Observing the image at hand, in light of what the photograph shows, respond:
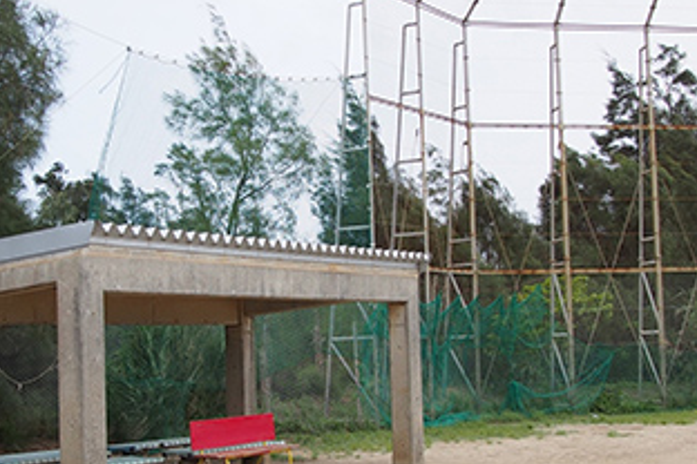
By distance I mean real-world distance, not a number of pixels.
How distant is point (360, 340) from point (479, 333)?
2805mm

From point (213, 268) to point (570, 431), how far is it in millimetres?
9913

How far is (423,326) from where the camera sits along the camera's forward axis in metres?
21.3

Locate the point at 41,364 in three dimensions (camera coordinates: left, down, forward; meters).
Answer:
(5.44, 2.35, 18.77)

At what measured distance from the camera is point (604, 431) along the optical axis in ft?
62.8

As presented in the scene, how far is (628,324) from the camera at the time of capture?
24.7 meters

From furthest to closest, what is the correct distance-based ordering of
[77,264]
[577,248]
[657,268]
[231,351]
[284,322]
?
[577,248], [657,268], [284,322], [231,351], [77,264]

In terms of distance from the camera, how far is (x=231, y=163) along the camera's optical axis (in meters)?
21.2

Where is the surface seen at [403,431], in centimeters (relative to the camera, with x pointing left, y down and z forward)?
(-72, 264, 1424)

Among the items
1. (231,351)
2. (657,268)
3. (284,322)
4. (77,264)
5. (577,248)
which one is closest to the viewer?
(77,264)

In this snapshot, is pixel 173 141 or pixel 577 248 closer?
pixel 173 141

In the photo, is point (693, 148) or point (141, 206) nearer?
point (141, 206)

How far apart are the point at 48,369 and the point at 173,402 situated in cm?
232

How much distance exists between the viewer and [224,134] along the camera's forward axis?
21129 millimetres

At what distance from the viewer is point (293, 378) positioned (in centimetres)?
2050

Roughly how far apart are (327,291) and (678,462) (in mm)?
5222

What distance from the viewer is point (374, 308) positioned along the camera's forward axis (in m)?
21.2

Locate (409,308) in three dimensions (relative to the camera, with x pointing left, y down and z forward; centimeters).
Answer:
(-81, 103, 1442)

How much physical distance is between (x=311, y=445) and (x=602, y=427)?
18.7 feet

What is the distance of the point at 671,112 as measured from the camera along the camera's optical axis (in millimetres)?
39697

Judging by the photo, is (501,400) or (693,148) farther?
(693,148)

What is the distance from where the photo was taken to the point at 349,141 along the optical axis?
23.8m

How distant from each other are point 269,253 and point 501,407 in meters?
11.6
